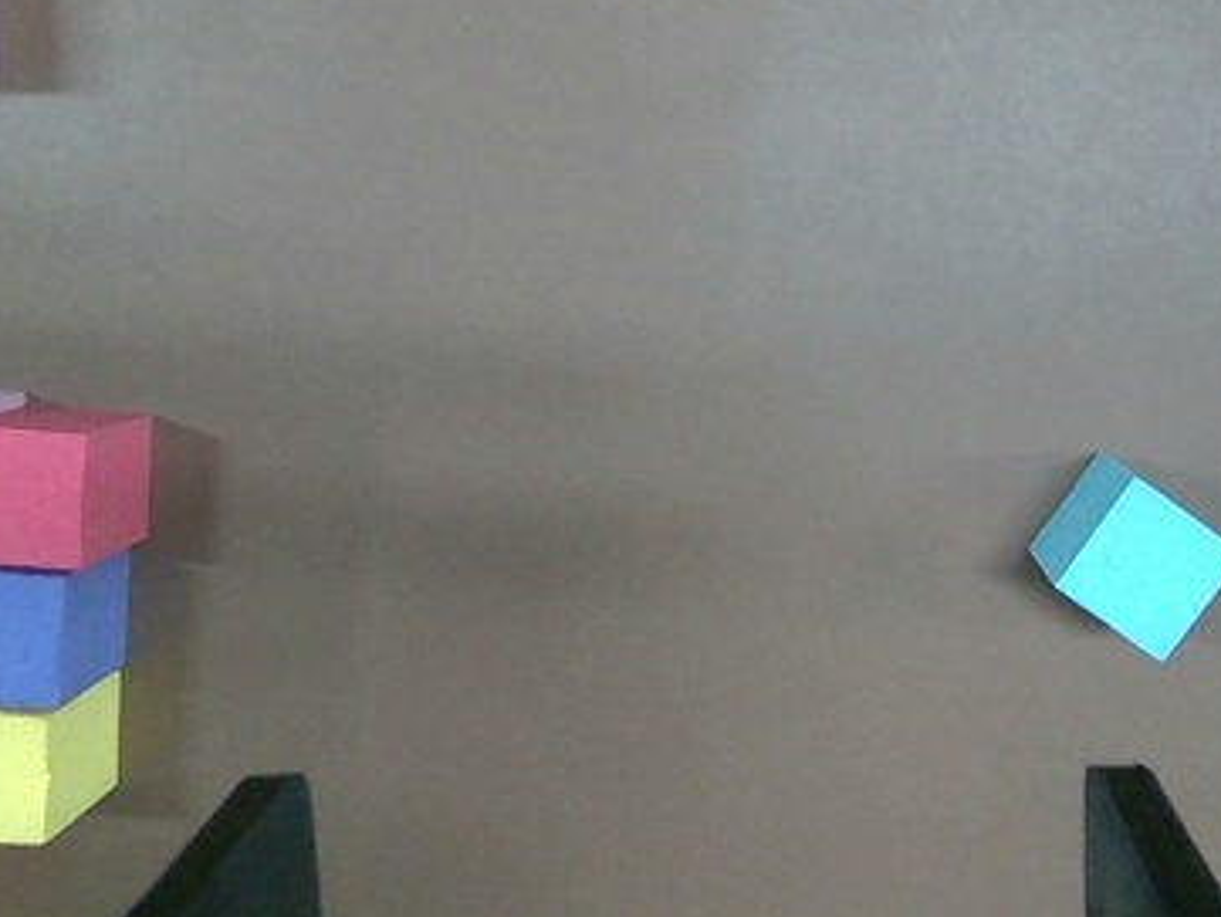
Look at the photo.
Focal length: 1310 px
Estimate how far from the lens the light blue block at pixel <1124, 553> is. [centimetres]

I'd estimate 55.4 centimetres.

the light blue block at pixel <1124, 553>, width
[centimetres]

About 7.6 centimetres across.

